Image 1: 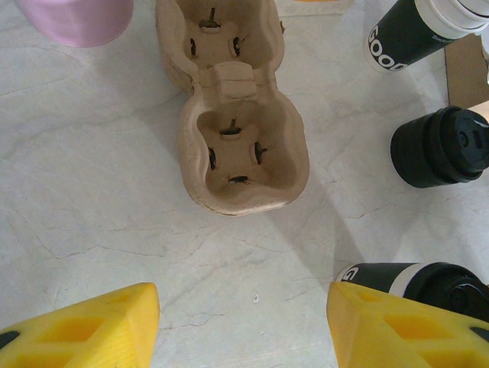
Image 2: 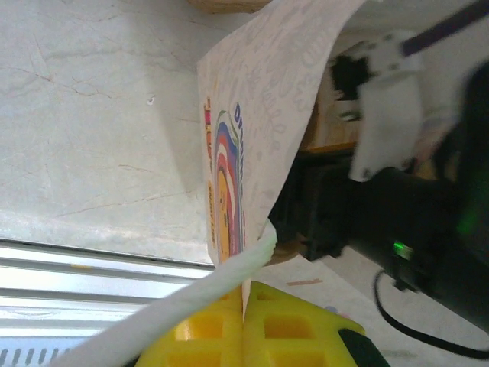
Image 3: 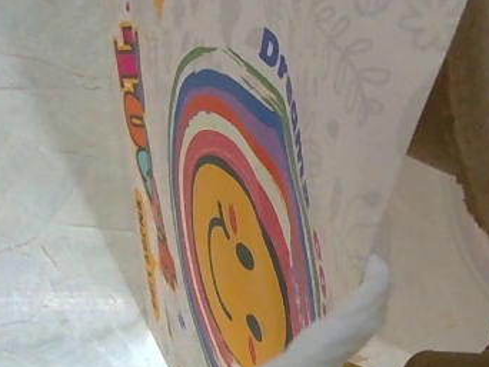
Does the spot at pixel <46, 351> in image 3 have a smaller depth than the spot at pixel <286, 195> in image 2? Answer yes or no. No
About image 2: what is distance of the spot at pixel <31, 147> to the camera 26.7 cm
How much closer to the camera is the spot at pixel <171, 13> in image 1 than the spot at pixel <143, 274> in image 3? 8.7 cm
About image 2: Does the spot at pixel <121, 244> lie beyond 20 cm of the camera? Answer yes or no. Yes
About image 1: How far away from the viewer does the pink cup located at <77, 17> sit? 26.1 cm
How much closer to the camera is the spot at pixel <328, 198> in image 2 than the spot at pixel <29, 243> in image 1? 9.4 cm
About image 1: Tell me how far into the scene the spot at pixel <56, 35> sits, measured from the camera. 28.5 cm
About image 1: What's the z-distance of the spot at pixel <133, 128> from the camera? 30.1 cm
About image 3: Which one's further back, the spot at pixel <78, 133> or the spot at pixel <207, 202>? The spot at pixel <78, 133>
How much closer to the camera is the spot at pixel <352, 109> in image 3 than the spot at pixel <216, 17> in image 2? 24.1 cm
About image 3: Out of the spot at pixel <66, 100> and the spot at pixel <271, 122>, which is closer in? The spot at pixel <271, 122>
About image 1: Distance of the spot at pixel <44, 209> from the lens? 27.0 cm
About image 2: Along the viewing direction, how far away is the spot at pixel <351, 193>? 17.6 cm
